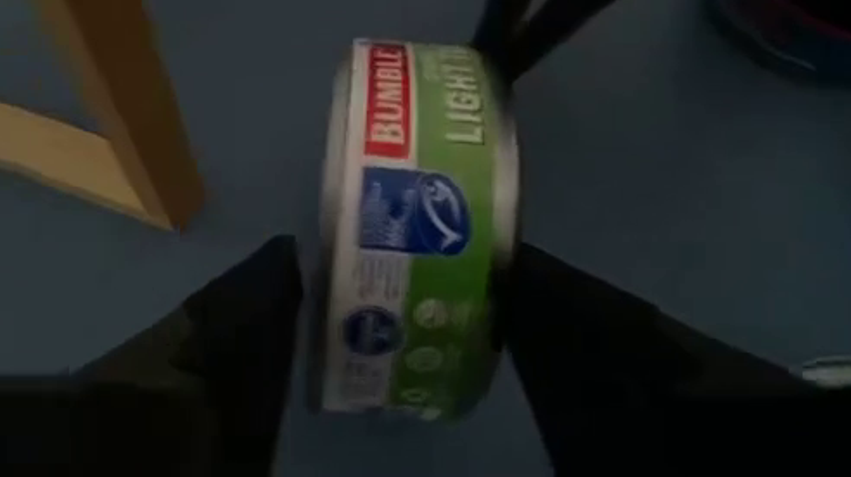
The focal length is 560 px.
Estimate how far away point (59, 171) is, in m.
0.189
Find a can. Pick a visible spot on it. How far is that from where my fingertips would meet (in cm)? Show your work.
Where the fingertips would meet: at (401, 268), depth ≈ 11.0 cm
Can: at (421, 166), depth ≈ 9.2 cm
Forward = object depth - fingertip depth = 9.2 - 11.0 = -1.8 cm
Right of the fingertips ≈ 0.2 cm
Down from the fingertips ≈ -2.0 cm
Distance = sqrt(forward^2 + right^2 + down^2) = sqrt((-1.8)^2 + 0.2^2 + (-2.0)^2) = 2.7 cm
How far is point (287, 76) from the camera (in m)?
0.221
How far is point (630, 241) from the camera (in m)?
0.186
